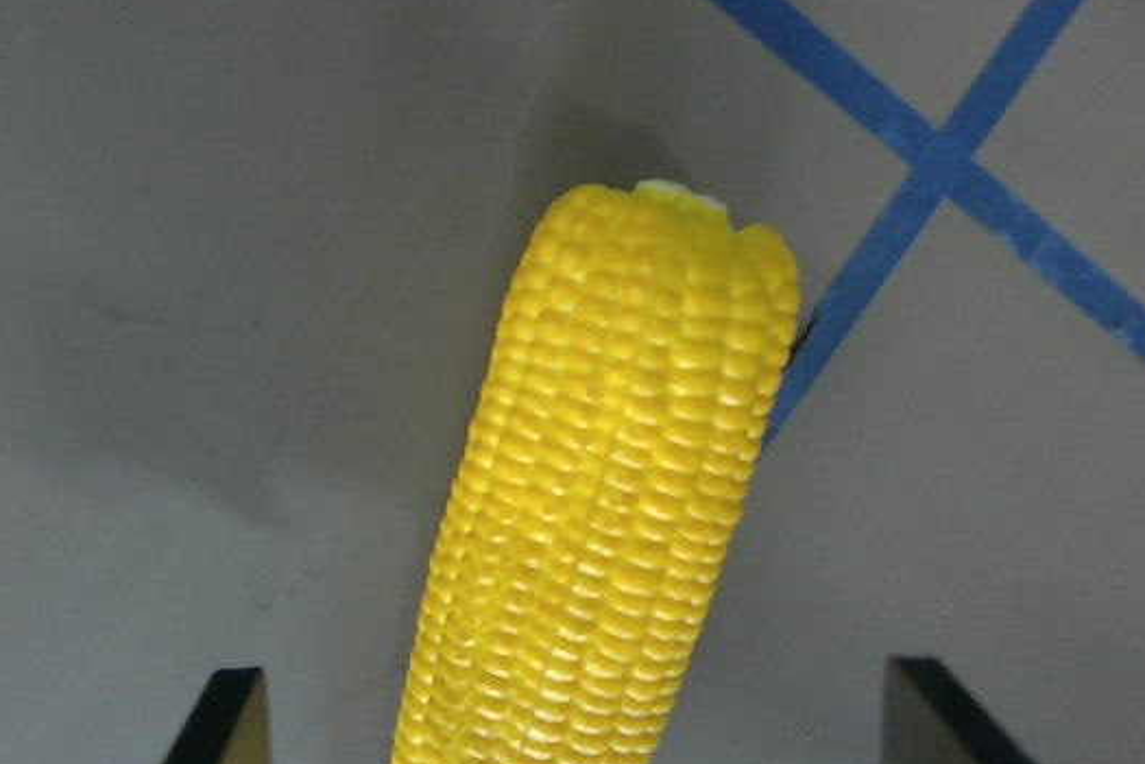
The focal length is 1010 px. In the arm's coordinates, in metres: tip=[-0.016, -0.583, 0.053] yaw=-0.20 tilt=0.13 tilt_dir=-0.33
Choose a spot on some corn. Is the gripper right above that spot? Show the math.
Corn: pixel (644, 332)
Where the gripper would land: (557, 667)
Gap right in the image ~ 0.013 m
Gap up in the image ~ 0.056 m
Image right, in the arm's axes = (cos(yaw), sin(yaw)) = (cos(-0.20), sin(-0.20)) = (0.980, -0.199)
Image up, in the arm's axes = (-sin(yaw), cos(yaw)) = (0.199, 0.980)
Move = gap right * image right + gap up * image up = 0.013 * (0.980, -0.199) + 0.056 * (0.199, 0.980) = (0.024, 0.052) m
Goal = tip + move = (-0.016, -0.583) + (0.024, 0.052) = (0.008, -0.531) m
Length of the move = sqrt(0.024**2 + 0.052**2) = 0.057 m
Lined up (within 0.02 m)? 0.057 >= 0.02, so no
